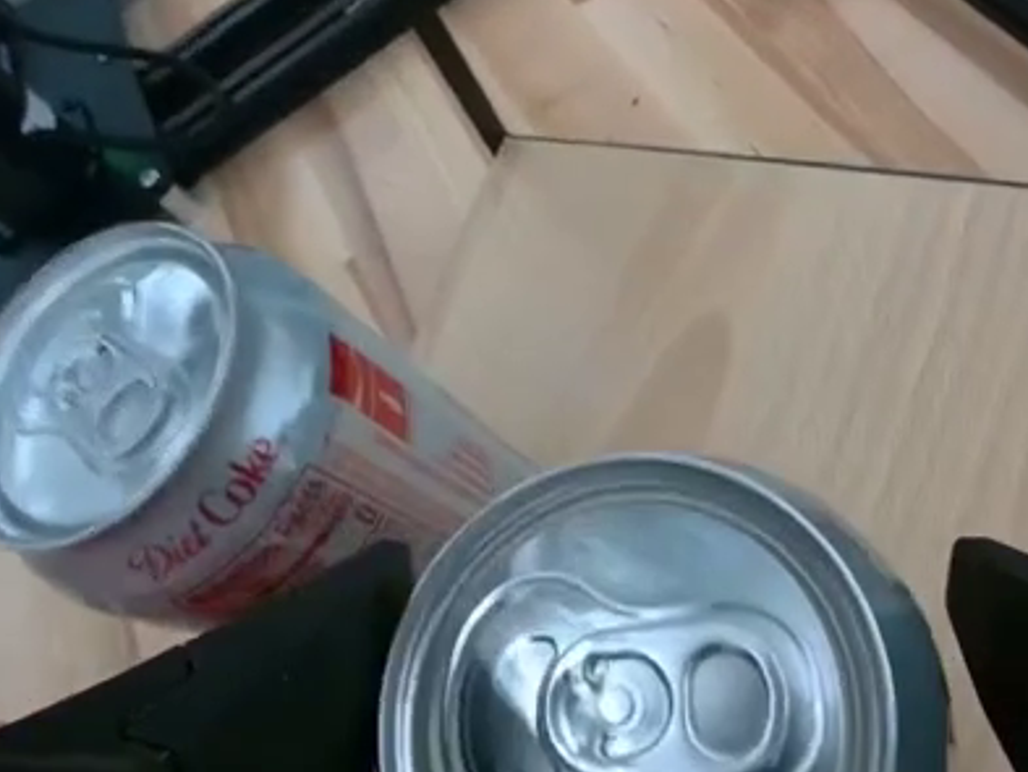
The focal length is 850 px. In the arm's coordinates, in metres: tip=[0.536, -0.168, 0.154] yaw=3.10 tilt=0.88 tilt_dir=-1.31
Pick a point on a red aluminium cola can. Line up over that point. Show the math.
Red aluminium cola can: at (657, 694)
Where the gripper would land: (693, 567)
Error right in the image ≈ 0.002 m
Error up in the image ≈ -0.019 m
Image right, in the arm's axes = (cos(yaw), sin(yaw)) = (cos(3.10), sin(3.10)) = (-0.999, 0.042)
Image up, in the arm's axes = (-sin(yaw), cos(yaw)) = (-0.042, -0.999)
Move = error right × image right + error up × image up = 0.002 × (-0.999, 0.042) + (-0.019) × (-0.042, -0.999) = (-0.001, 0.019) m
New position = tip + move = (0.536, -0.168) + (-0.001, 0.019) = (0.535, -0.149) m
Distance to move = √((-0.001)² + 0.019²) = 0.019 m
Lined up already (within 0.02 m)? 0.019 < 0.02, so yes
